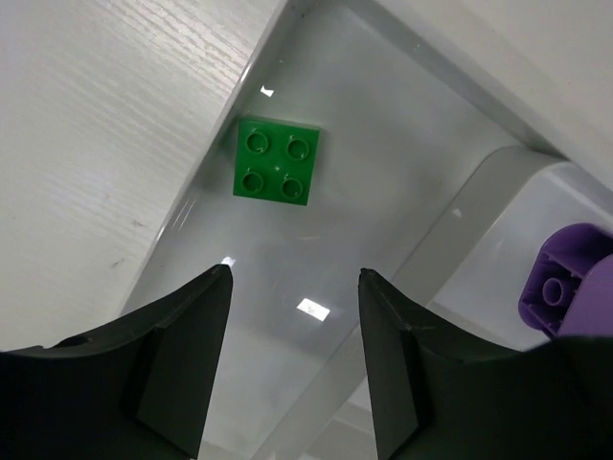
<question>Is the gripper's aim off the flat green lego at (x=277, y=161) by no more than 0.6 in?</question>
<answer>No</answer>
<question>Is the tool tip left of the purple lego at (x=565, y=286)?</question>
<answer>Yes</answer>
<question>How far must the fingertips go to be at the raised divider, in inches?</question>
<answer>3.3</answer>
